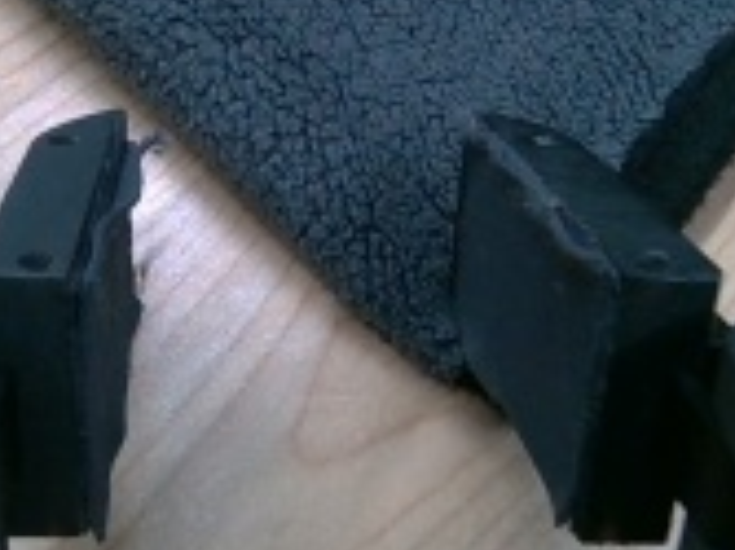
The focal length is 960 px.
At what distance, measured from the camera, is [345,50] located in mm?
113

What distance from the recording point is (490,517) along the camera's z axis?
0.363 ft

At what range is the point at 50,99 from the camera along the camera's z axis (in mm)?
117

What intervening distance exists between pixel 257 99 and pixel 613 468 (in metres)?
0.053

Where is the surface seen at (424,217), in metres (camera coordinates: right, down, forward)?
(0.006, -0.006, 0.104)

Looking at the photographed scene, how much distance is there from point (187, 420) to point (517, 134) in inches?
1.84

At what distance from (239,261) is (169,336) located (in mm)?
13

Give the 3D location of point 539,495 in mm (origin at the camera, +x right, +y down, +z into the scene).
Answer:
(18, 24, 113)

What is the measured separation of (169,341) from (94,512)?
0.117 ft

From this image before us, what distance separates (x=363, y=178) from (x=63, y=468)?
47 mm

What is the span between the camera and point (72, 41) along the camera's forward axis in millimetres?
121

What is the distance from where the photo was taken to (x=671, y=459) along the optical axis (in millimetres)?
80

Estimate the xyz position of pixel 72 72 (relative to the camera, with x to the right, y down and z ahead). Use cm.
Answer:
(-3.9, -2.6, 12.0)

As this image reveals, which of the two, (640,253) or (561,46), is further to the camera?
(561,46)

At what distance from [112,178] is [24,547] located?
0.041m

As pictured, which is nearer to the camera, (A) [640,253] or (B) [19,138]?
(A) [640,253]

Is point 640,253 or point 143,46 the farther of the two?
point 143,46

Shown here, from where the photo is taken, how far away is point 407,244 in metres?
0.103

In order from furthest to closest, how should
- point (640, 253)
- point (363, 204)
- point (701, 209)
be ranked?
point (701, 209) > point (363, 204) > point (640, 253)

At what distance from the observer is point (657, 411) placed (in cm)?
7.8

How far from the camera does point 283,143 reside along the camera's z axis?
0.346 feet

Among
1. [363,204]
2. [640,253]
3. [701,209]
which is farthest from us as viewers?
[701,209]

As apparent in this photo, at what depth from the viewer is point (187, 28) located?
11.6 centimetres
